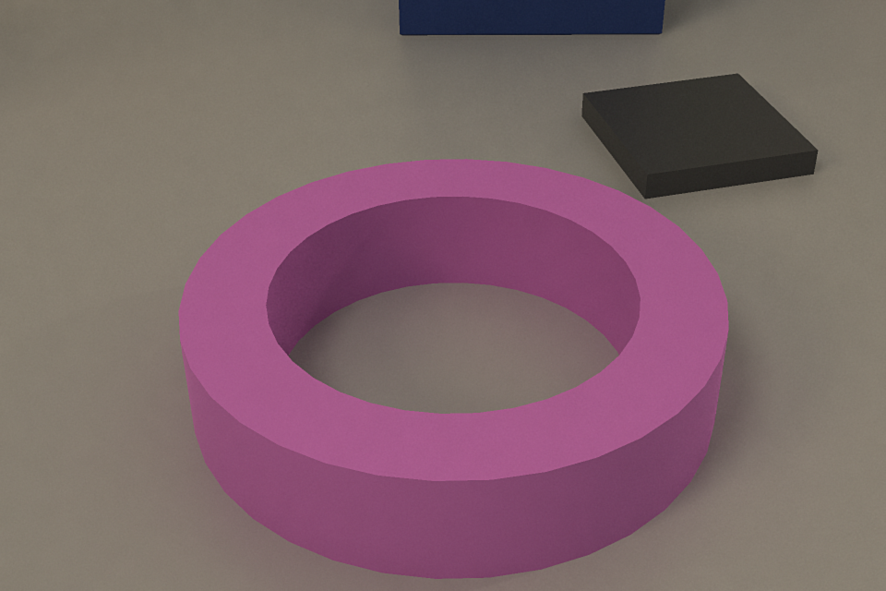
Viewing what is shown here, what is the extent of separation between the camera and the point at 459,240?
0.298m

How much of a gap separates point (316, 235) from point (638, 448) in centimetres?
9.2

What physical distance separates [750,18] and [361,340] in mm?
217

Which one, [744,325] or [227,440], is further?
[744,325]

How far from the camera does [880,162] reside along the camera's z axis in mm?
351

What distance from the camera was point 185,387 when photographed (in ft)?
0.897

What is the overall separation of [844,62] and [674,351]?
199 millimetres

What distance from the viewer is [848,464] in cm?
25.2

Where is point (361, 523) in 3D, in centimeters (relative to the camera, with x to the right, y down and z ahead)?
(-1.4, 4.0, 22.4)

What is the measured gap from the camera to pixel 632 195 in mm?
337

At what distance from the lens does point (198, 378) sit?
0.780 feet

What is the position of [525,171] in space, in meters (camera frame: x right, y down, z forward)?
(0.019, -0.029, 0.300)

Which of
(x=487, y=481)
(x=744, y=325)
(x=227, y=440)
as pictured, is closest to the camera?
(x=487, y=481)

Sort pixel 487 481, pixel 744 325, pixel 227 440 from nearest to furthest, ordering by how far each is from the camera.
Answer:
pixel 487 481 → pixel 227 440 → pixel 744 325

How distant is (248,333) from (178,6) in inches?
9.06

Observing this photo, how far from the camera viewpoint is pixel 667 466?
235mm

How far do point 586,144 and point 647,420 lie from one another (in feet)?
0.487

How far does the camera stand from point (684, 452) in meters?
0.239

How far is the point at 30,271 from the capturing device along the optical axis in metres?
0.310

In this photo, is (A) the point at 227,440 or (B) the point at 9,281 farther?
(B) the point at 9,281

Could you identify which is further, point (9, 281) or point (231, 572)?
point (9, 281)

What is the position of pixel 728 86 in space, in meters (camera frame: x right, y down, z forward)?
(0.084, -0.061, 0.373)

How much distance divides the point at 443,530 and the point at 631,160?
0.494 feet
